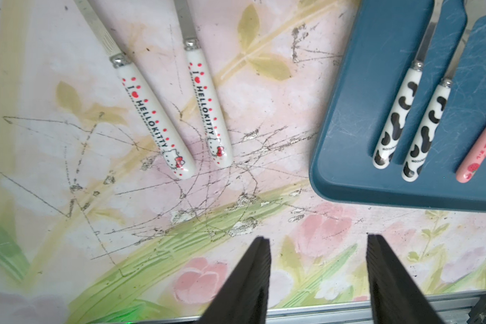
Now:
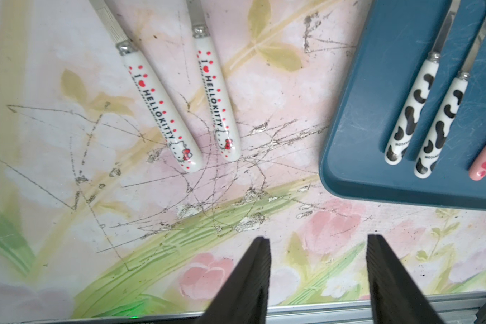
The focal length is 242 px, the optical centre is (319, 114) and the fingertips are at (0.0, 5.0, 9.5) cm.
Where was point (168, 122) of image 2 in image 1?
[161, 131]
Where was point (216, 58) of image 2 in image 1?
[207, 69]
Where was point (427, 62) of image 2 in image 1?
[411, 70]
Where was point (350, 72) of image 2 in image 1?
[337, 80]
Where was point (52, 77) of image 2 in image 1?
[47, 89]
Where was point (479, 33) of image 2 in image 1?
[460, 42]
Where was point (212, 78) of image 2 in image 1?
[203, 88]
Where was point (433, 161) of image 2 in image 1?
[420, 165]
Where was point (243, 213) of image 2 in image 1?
[236, 217]
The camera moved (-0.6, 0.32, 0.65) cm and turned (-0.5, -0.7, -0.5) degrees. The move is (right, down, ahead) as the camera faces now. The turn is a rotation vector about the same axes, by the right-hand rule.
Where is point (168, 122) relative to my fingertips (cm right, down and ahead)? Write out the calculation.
Same point in image 1: (161, 131)
Lens distortion: small
Corrected for the turn = (161, 131) rotated by (0.5, 0.7, 0.5) degrees = (165, 127)
Shift in y = 127 - 122 = 5 px, too small to triangulate
Depth by eye ≈ 15.0 cm
Right of the camera = (x - centre x) · depth / focal length = (168 - 319) · 15.0 / 242 = -9.4 cm
Down from the camera = (y - centre y) · depth / focal length = (122 - 114) · 15.0 / 242 = 0.5 cm
Offset = (right, down, depth) - fingertips = (-9.4, 0.5, 15.0) - (0.0, 5.0, 9.5) = (-9.4, -4.5, 5.5) cm
If I closed now, would that point be between the fingertips? no
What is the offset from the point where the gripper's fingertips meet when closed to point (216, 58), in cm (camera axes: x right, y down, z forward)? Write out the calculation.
Same point in image 1: (207, 69)
Lens distortion: small
Corrected for the turn = (207, 69) rotated by (0.5, 0.7, 0.5) degrees = (211, 66)
Shift in y = 66 - 58 = 8 px, too small to triangulate
Depth by eye ≈ 14.2 cm
Right of the camera ≈ -6.1 cm
Down from the camera ≈ -3.1 cm
Offset = (right, down, depth) - fingertips = (-6.1, -3.1, 14.2) - (0.0, 5.0, 9.5) = (-6.1, -8.1, 4.7) cm
If I closed now, would that point be between the fingertips? no
